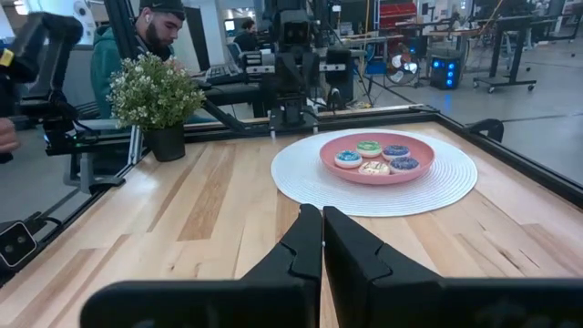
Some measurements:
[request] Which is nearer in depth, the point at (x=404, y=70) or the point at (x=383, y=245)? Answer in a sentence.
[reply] The point at (x=383, y=245) is closest.
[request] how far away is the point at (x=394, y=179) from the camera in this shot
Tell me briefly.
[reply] About 0.451 m.
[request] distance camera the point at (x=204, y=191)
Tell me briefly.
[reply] Close to 0.511 m.
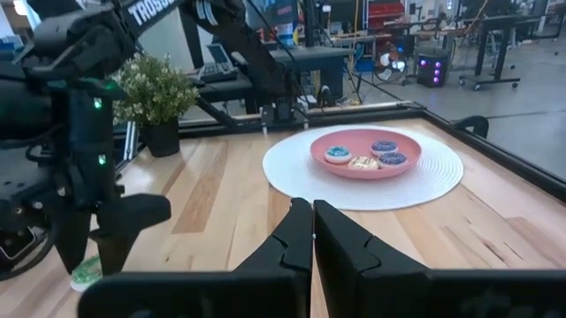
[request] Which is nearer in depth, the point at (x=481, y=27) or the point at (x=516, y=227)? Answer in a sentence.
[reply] The point at (x=516, y=227) is closest.
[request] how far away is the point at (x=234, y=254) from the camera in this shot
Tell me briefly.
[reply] About 0.345 m.
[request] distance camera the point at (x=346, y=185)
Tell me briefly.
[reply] Close to 0.466 m.
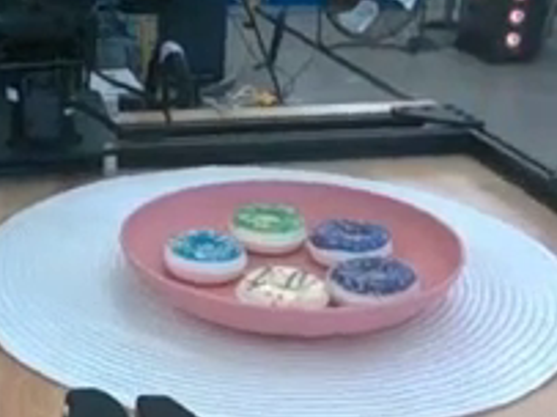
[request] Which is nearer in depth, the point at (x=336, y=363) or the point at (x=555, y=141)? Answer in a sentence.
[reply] The point at (x=336, y=363) is closest.
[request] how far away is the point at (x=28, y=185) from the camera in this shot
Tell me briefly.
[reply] About 0.690 m.
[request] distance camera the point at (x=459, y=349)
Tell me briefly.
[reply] Close to 0.494 m.
